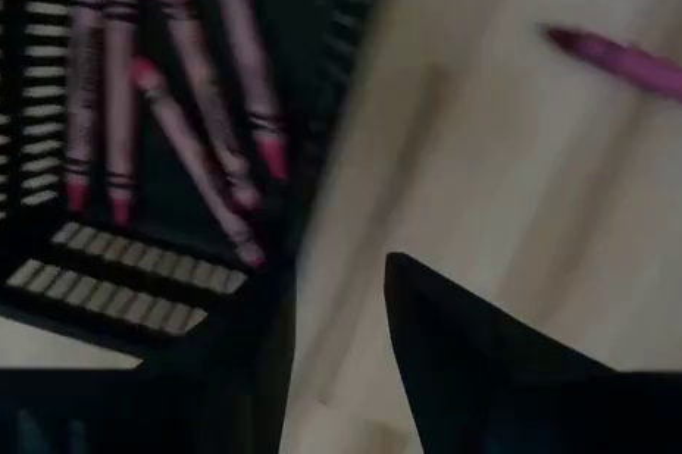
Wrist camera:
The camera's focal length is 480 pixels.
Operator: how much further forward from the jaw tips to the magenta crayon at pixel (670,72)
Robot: 57 millimeters
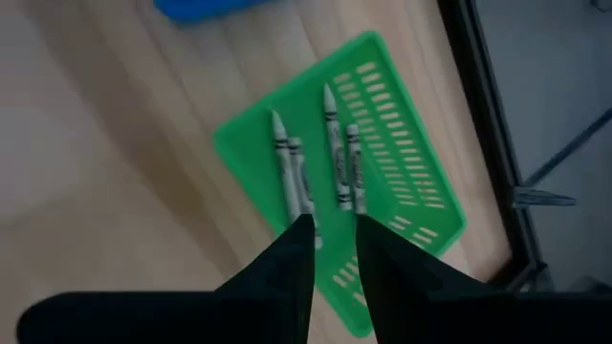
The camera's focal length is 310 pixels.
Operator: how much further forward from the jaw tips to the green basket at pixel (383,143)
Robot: 124 millimeters
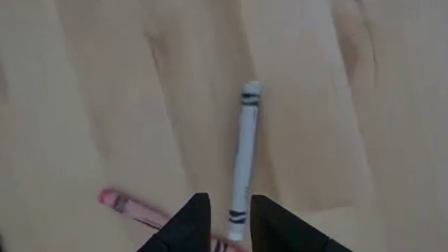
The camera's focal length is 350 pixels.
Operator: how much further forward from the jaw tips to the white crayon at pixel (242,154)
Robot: 71 millimeters
